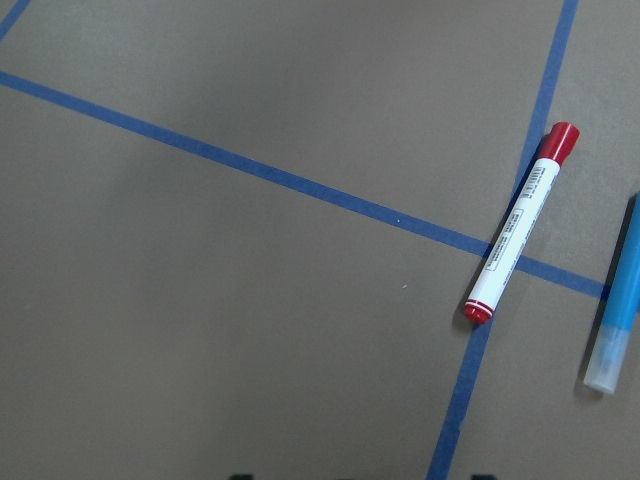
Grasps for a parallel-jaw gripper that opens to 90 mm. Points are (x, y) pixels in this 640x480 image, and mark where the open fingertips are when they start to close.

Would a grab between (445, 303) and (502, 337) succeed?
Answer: No

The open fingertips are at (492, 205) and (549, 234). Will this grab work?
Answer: Yes

